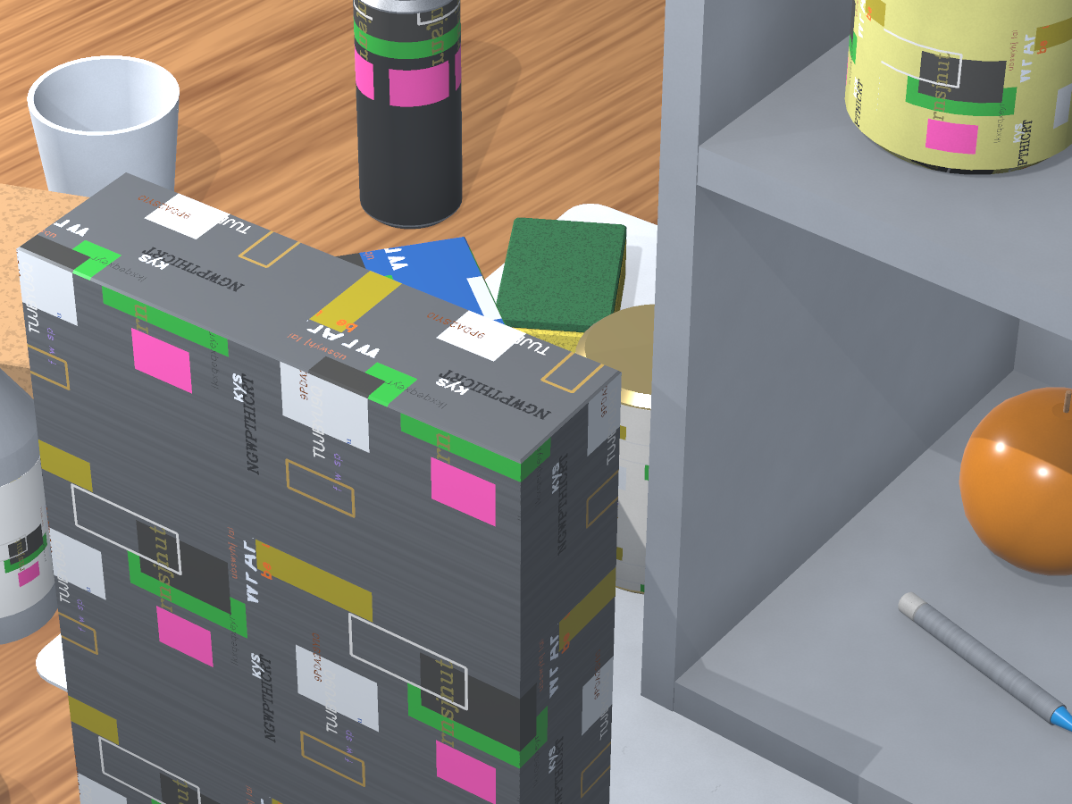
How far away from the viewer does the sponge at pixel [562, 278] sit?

1.50 metres

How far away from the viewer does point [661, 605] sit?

1.27 metres

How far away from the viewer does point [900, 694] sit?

1.29 metres

